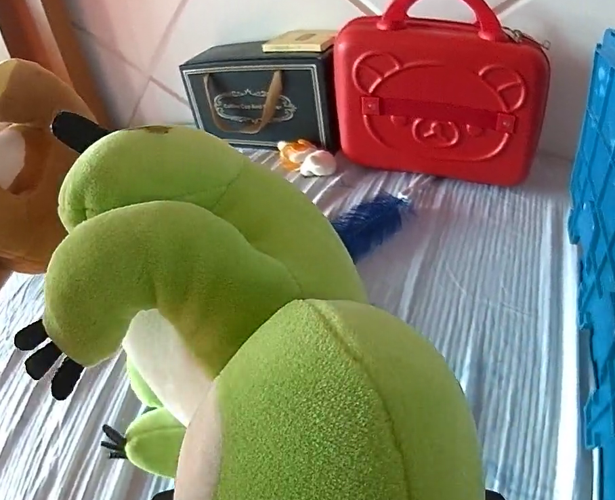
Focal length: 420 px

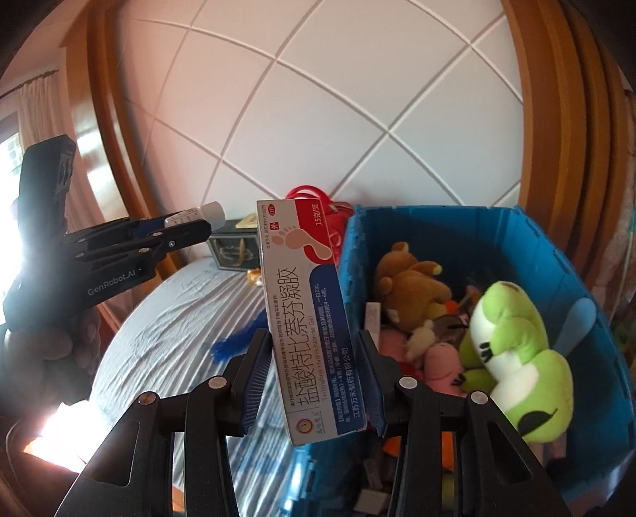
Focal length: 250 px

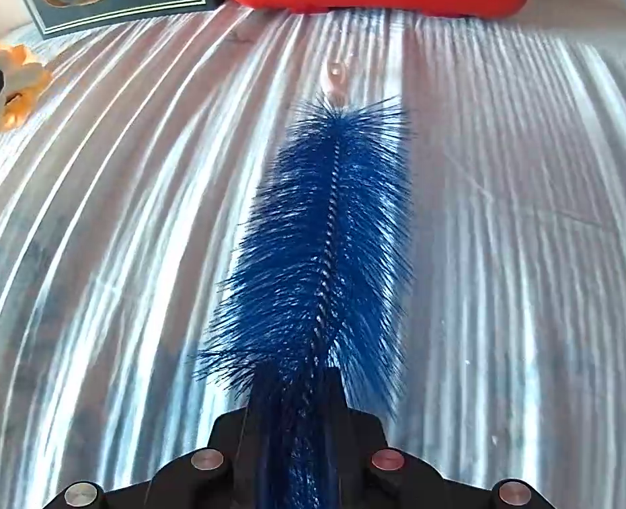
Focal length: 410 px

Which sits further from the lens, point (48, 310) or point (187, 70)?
The farther one is point (187, 70).
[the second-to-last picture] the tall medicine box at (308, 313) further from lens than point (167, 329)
no
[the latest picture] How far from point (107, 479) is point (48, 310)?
About 10.9 centimetres.
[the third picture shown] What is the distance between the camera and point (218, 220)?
It's 23.4 centimetres away.
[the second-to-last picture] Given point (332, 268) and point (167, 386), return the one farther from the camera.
That would be point (167, 386).
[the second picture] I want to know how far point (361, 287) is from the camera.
Close to 37.2 centimetres.
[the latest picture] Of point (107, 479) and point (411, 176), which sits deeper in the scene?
I think point (411, 176).
